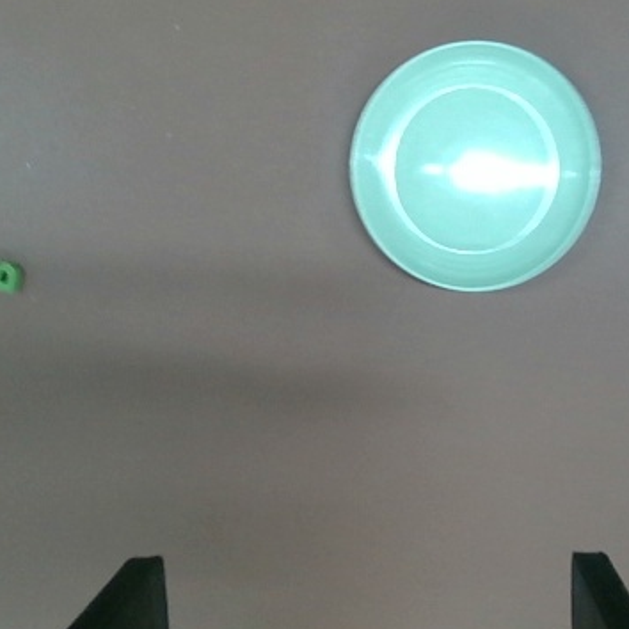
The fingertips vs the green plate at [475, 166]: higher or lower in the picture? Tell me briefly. The fingertips are lower in the picture.
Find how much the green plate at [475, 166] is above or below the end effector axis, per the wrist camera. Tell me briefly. It's 13.5cm up.
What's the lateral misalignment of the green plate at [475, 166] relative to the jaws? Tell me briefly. Approximately 6.5cm to the right.
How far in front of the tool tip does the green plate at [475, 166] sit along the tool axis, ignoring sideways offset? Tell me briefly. Still 42.4cm.
